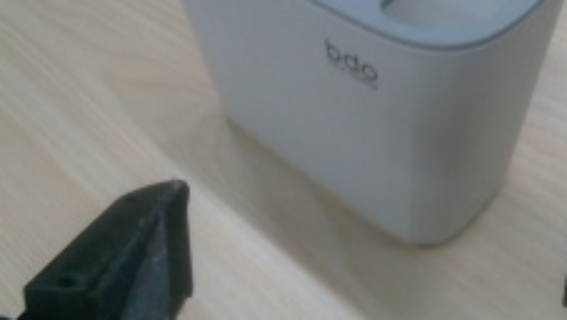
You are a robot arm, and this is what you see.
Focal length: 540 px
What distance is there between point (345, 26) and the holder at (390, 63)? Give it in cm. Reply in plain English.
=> The distance from point (345, 26) to the holder at (390, 63) is 1.7 cm.
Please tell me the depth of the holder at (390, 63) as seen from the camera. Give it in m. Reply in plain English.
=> The z-distance from the camera to the holder at (390, 63) is 0.149 m.
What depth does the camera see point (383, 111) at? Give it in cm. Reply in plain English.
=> The depth of point (383, 111) is 16.7 cm.
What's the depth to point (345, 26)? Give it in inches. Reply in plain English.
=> The estimated depth of point (345, 26) from the camera is 6.0 in.
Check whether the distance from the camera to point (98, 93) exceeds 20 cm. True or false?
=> true
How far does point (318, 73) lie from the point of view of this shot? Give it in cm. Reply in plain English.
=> Point (318, 73) appears at a camera distance of 18.2 cm.
